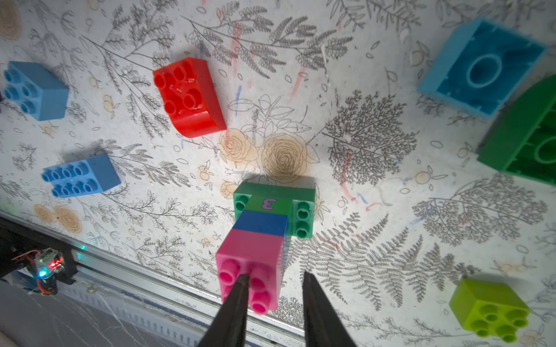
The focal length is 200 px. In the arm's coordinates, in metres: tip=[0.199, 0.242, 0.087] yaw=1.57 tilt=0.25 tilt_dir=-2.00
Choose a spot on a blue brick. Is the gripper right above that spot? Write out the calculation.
Blue brick: pixel (260, 223)
Where the gripper would land: (276, 284)
Gap right in the picture ~ -0.016 m
Gap up in the picture ~ 0.013 m
Picture right, in the arm's axes = (cos(yaw), sin(yaw)) = (cos(1.57), sin(1.57)) = (0.001, 1.000)
Picture up, in the arm's axes = (-sin(yaw), cos(yaw)) = (-1.000, 0.001)
Move = gap right * picture right + gap up * picture up = -0.016 * (0.001, 1.000) + 0.013 * (-1.000, 0.001) = (-0.013, -0.016) m
New position = tip + move = (0.199, 0.242) + (-0.013, -0.016) = (0.186, 0.226) m
Length of the move = sqrt((-0.013)**2 + (-0.016)**2) = 0.021 m
Lined up (within 0.02 m)? 0.021 >= 0.02, so no
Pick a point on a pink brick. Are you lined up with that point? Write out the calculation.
Pink brick: pixel (250, 255)
Where the gripper would land: (276, 284)
Gap right in the picture ~ -0.014 m
Gap up in the picture ~ 0.012 m
Picture right, in the arm's axes = (cos(yaw), sin(yaw)) = (cos(1.57), sin(1.57)) = (0.001, 1.000)
Picture up, in the arm's axes = (-sin(yaw), cos(yaw)) = (-1.000, 0.001)
Move = gap right * picture right + gap up * picture up = -0.014 * (0.001, 1.000) + 0.012 * (-1.000, 0.001) = (-0.012, -0.014) m
New position = tip + move = (0.199, 0.242) + (-0.012, -0.014) = (0.187, 0.228) m
Length of the move = sqrt((-0.012)**2 + (-0.014)**2) = 0.018 m
Lined up (within 0.02 m)? 0.018 < 0.02, so yes
